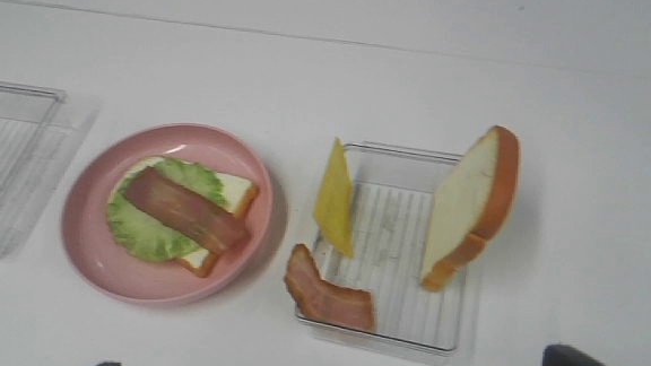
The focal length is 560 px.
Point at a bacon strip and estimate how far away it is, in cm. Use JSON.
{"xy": [171, 203], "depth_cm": 54.3}
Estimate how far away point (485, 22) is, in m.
0.678
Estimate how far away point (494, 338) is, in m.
0.485
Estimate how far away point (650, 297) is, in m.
0.492
